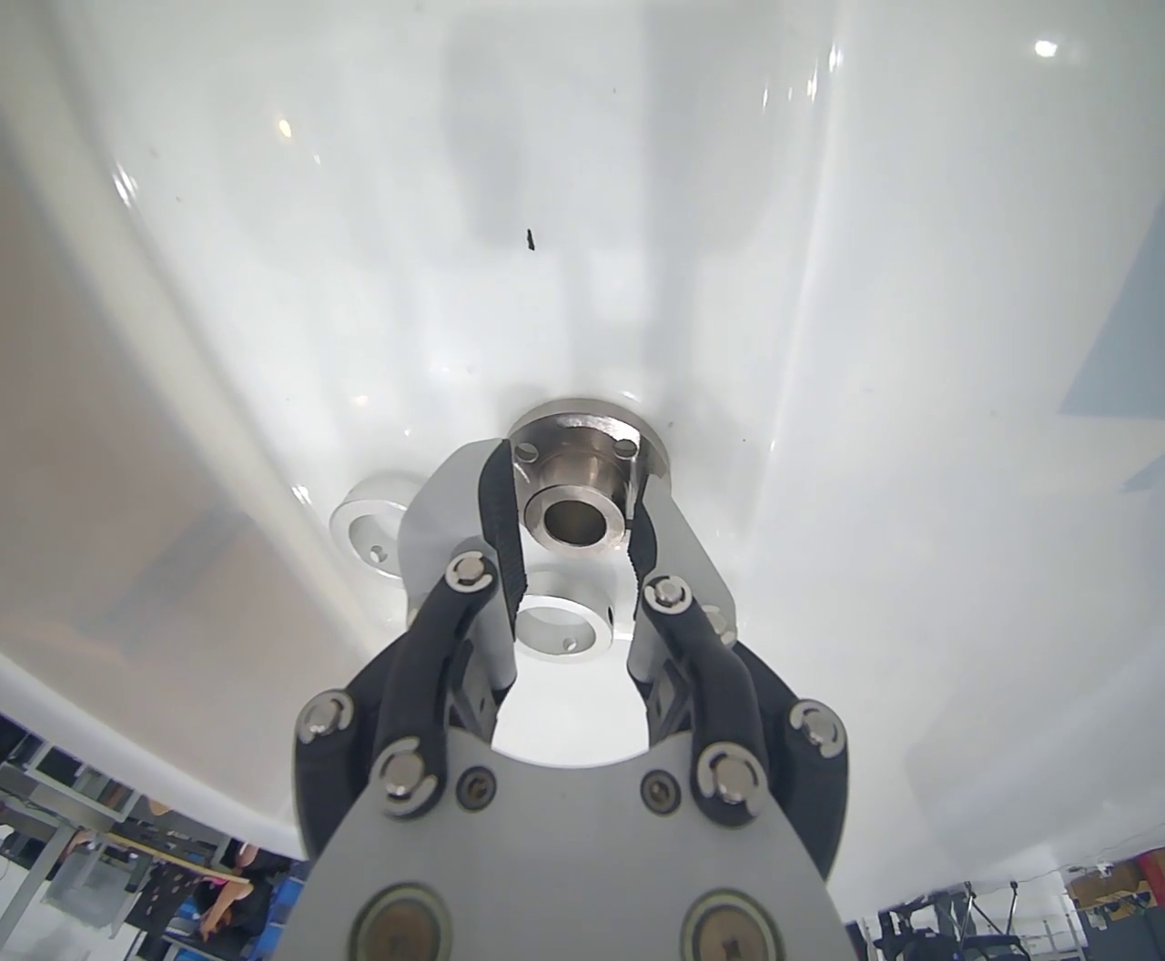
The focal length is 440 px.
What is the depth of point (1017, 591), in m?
0.16
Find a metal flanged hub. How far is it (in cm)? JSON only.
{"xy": [584, 459], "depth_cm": 12.6}
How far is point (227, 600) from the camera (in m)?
0.17
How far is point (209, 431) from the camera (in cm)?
15.6
